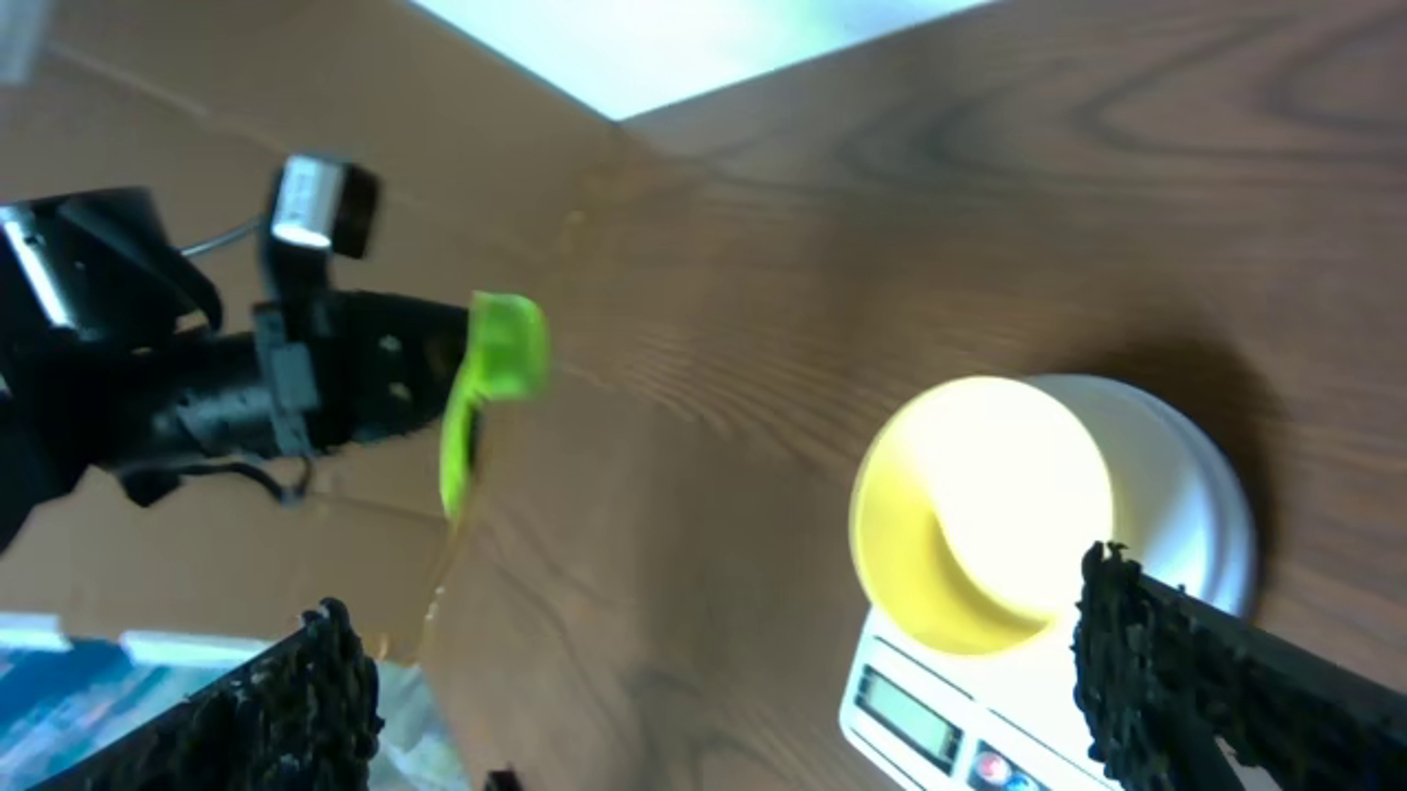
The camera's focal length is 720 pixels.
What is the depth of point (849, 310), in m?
0.515
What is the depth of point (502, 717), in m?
0.744
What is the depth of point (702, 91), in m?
0.808
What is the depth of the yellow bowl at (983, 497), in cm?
30.7
